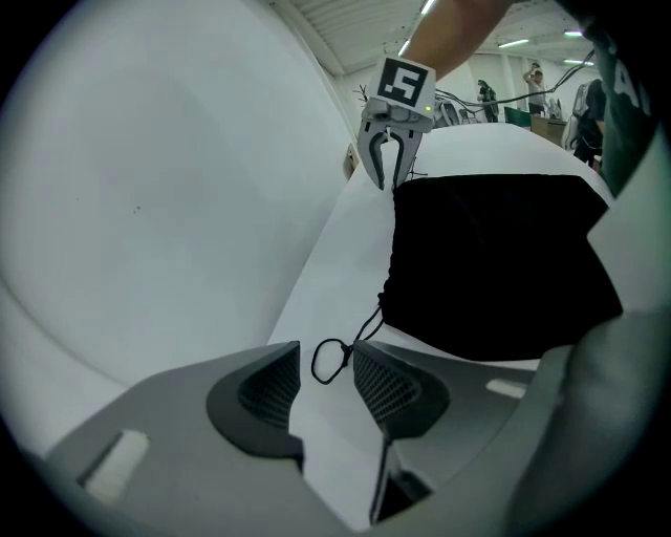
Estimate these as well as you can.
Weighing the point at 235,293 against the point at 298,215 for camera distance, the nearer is the point at 235,293.
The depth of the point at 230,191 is 22.0 centimeters.
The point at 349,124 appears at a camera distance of 128.1 centimeters.
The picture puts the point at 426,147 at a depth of 38.0 centimeters.
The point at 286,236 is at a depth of 33.6 centimeters.
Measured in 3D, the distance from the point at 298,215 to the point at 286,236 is 8.0 centimeters.
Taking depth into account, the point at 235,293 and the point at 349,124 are 183.6 centimeters apart.
